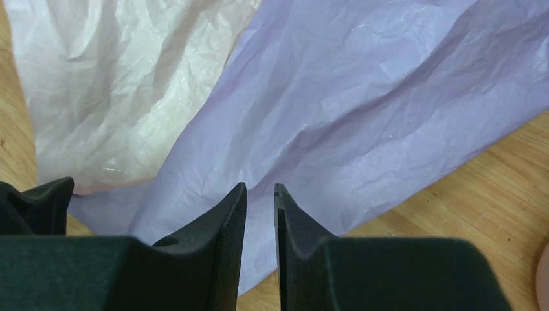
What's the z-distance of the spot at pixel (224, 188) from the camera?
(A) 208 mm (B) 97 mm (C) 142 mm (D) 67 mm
(A) 208 mm
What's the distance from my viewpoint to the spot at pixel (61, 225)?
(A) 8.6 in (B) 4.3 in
(A) 8.6 in
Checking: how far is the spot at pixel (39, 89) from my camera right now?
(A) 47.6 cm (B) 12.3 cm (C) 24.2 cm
(C) 24.2 cm
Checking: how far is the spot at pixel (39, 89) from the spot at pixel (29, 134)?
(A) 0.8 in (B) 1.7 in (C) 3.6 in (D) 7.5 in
(C) 3.6 in
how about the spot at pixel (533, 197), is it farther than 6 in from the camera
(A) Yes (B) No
(A) Yes
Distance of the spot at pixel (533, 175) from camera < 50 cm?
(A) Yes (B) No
(A) Yes
